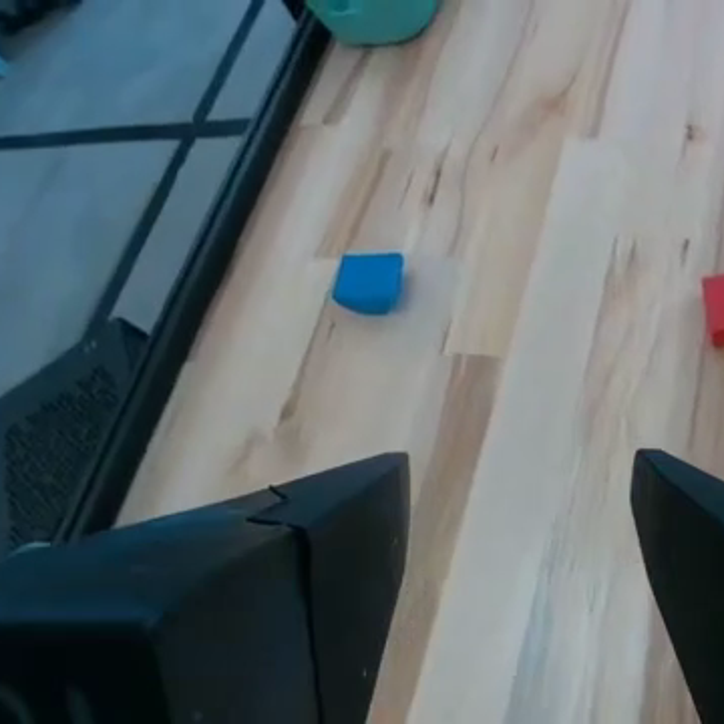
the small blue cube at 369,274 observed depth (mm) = 386
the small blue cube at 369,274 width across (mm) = 40
